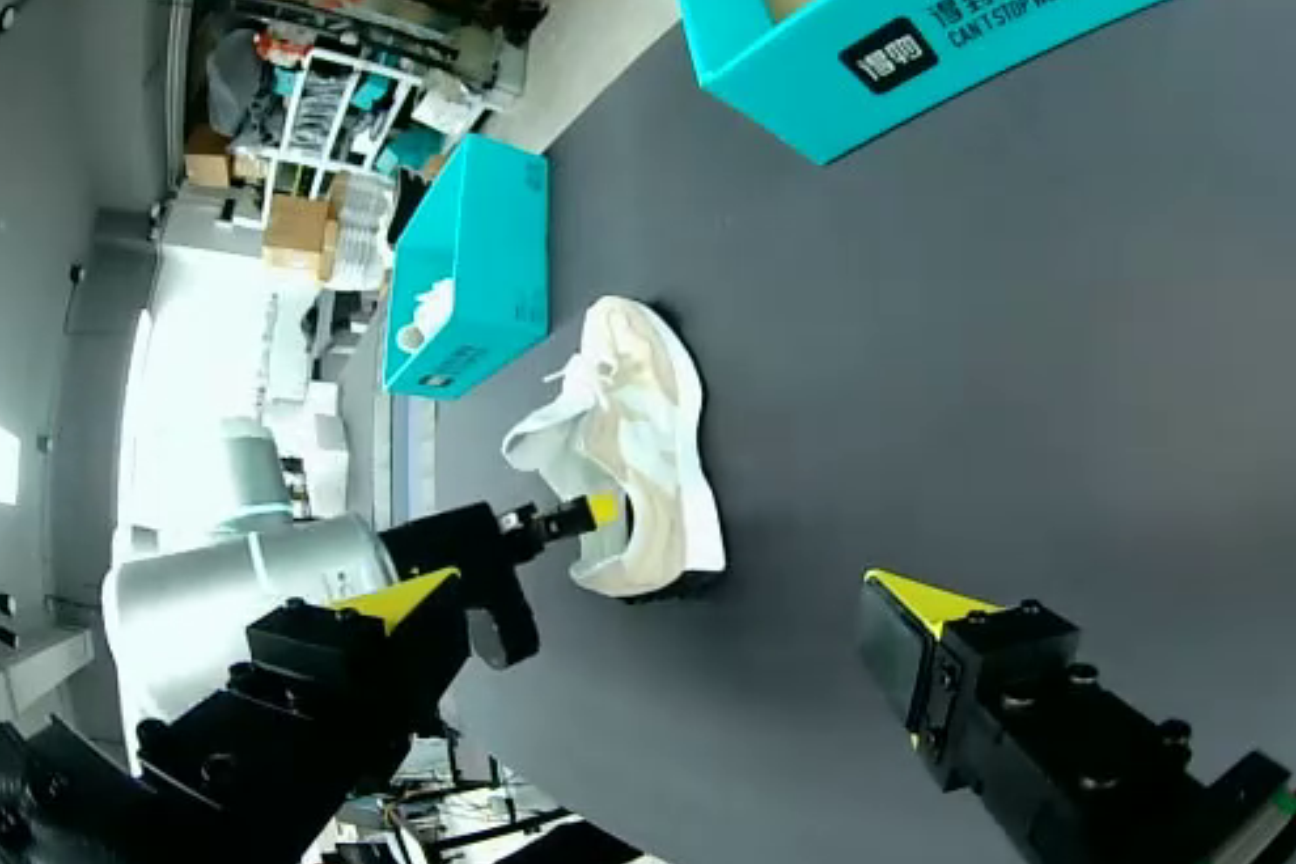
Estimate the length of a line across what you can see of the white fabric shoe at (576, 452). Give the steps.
Actual span ≈ 15.7 cm
Opposite edges: (510, 462), (694, 436)
Span in the image = √((694 − 510)² + (462 − 436)²) = 186 px
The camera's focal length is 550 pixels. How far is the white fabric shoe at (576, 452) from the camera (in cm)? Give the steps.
Depth = focal length × actual span ÷ span in the image = 550 × 15.7 ÷ 186 = 46.4 cm
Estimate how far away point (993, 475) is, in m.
0.29
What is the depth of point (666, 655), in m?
0.48
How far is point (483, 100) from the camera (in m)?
3.01
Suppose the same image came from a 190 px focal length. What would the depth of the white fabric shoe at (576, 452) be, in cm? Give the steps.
Depth = focal length × actual span ÷ span in the image = 190 × 15.7 ÷ 186 = 16.0 cm
